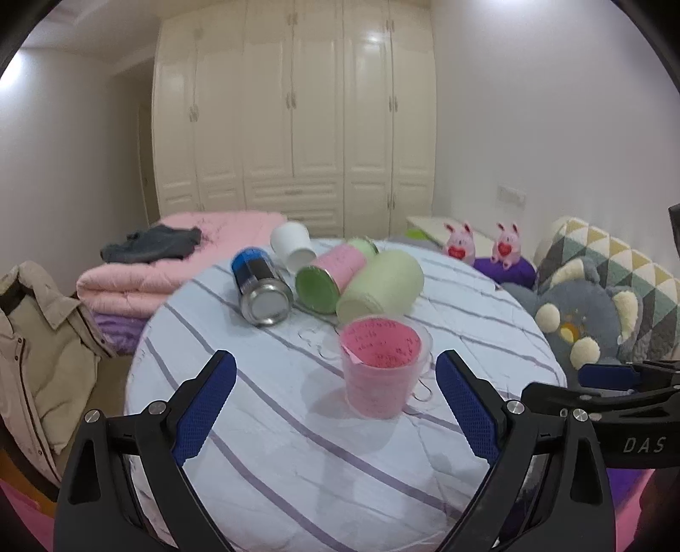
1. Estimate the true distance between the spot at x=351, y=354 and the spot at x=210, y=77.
About 2.29 meters apart.
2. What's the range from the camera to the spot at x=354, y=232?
2.17 meters from the camera.
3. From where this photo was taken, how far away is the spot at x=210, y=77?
It's 1.43 meters away.
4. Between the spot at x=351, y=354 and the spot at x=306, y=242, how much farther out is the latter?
Something like 0.26 meters.
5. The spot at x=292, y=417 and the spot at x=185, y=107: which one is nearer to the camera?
the spot at x=292, y=417
